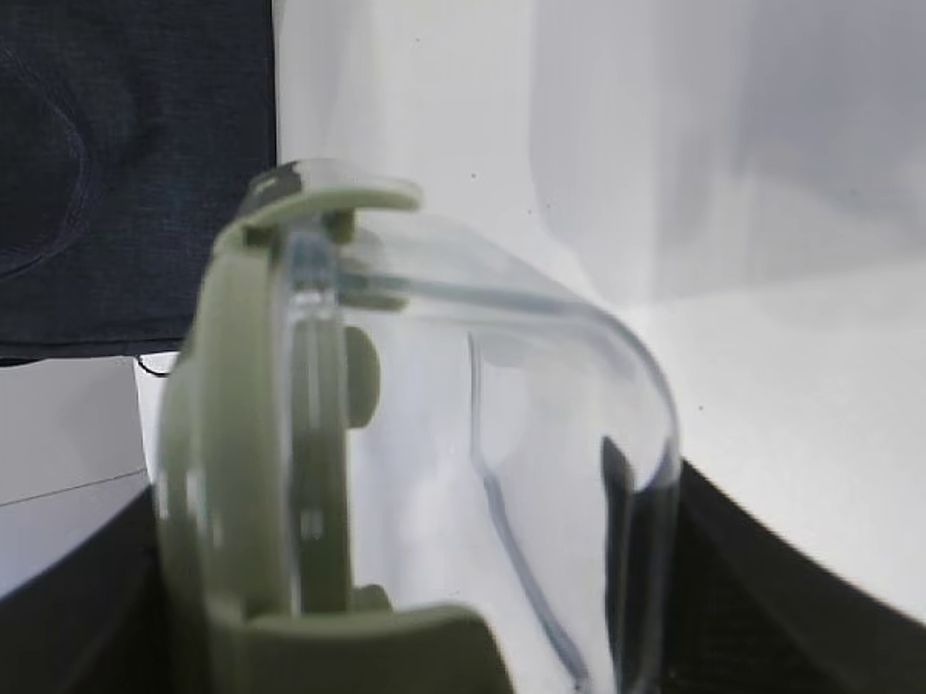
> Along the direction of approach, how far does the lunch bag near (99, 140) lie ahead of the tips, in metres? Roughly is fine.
Around 0.30m.
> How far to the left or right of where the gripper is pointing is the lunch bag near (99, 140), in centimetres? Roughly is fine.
16cm to the left.
